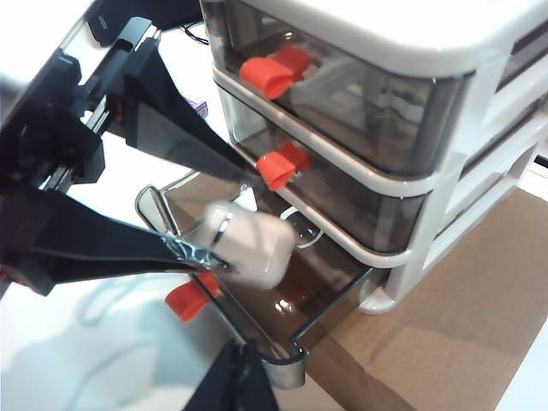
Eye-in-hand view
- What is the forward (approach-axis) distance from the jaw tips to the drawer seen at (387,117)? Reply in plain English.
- In the gripper's forward direction, the gap from the tips to the drawer seen at (387,117) measures 5.5 centimeters.
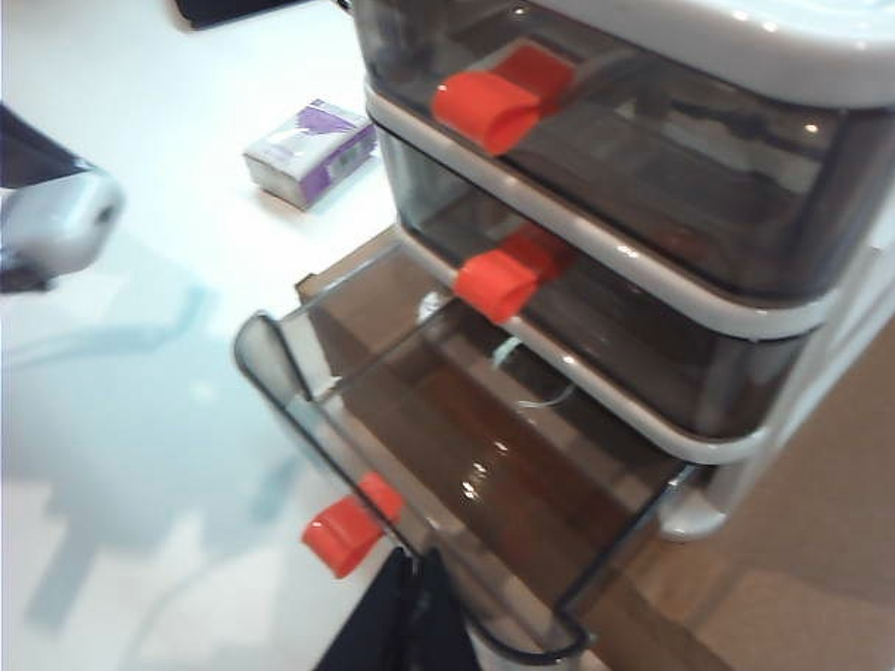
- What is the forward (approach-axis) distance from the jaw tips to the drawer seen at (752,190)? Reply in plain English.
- In the gripper's forward direction, the gap from the tips to the drawer seen at (752,190) measures 4.1 centimeters.
